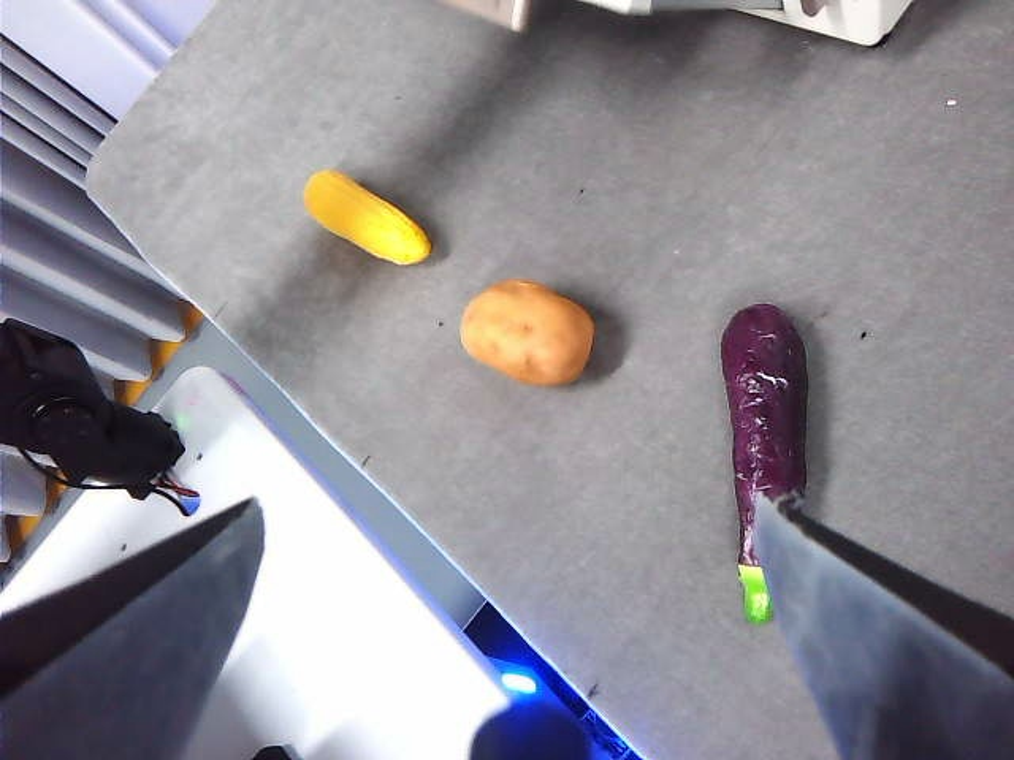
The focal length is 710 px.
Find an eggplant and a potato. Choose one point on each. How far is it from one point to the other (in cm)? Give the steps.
Eggplant: pixel (762, 344), depth ≈ 38.6 cm
Potato: pixel (526, 331), depth ≈ 43.0 cm
Difference across the image ≈ 12.7 cm
Depth difference = 43.0 - 38.6 = 4.4 cm
Distance = √(difference across the image² + depth difference²) = √(12.7² + 4.4²) = 13.4 cm
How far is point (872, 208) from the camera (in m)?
0.43
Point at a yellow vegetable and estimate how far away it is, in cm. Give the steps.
Position in the image: (360, 217)
Edge pixels: (352, 241), (380, 198)
Size in pixels = √((380 - 352)² + (241 - 198)²) = 51 px
Actual size ≈ 3.9 cm
Distance from the camera = focal length · actual size / size in pixels = 710 · 3.9 / 51 = 54.3 cm
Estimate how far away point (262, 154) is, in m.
0.68
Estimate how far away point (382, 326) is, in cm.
54.6
